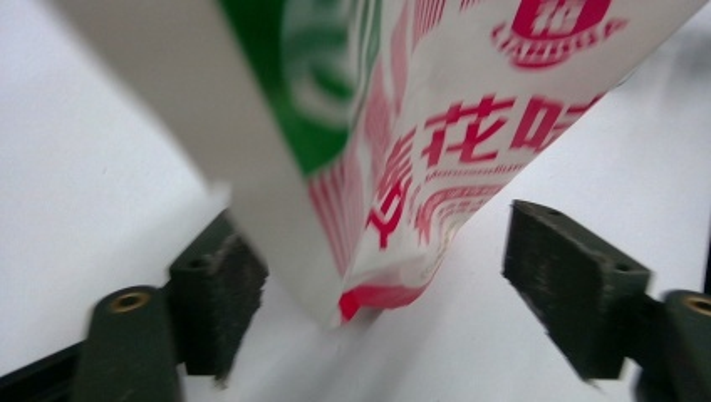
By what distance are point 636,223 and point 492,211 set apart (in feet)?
0.316

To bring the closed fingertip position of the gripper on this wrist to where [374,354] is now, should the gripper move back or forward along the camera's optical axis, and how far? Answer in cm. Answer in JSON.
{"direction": "forward", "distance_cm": 5.2}

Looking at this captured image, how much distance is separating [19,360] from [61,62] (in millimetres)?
195

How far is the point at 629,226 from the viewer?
22.3 centimetres

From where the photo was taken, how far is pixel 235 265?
0.261 feet

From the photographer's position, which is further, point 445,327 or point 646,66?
point 646,66

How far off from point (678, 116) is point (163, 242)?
382mm

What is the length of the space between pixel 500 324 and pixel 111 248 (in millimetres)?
195

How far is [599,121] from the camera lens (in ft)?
0.894

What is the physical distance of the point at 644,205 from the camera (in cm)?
23.4

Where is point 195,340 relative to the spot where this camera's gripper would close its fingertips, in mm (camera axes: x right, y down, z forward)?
(-42, 21, -40)

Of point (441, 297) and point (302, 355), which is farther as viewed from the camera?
point (441, 297)

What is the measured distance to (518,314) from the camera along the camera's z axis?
184mm

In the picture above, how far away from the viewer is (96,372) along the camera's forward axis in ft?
0.171

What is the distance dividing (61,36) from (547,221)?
0.331 meters

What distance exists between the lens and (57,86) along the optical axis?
9.14 inches

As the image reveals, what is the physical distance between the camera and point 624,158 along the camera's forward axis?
0.255m

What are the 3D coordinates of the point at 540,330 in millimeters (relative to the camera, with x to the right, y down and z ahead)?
(93, 65, 181)

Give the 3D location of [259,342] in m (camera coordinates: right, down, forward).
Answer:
(-0.043, 0.063, 0.162)

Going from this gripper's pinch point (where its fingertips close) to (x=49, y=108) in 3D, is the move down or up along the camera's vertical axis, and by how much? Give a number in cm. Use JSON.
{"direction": "up", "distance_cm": 6.5}

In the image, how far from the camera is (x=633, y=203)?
0.767 feet

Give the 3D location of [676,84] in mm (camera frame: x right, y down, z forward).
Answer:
(277, -101, 312)

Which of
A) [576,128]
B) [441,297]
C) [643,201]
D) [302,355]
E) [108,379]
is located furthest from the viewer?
[576,128]

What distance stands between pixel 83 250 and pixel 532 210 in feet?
0.644

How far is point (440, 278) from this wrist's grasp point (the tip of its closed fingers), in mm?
88

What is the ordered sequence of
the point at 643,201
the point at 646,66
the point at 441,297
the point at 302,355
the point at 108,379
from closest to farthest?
the point at 108,379 < the point at 302,355 < the point at 441,297 < the point at 643,201 < the point at 646,66
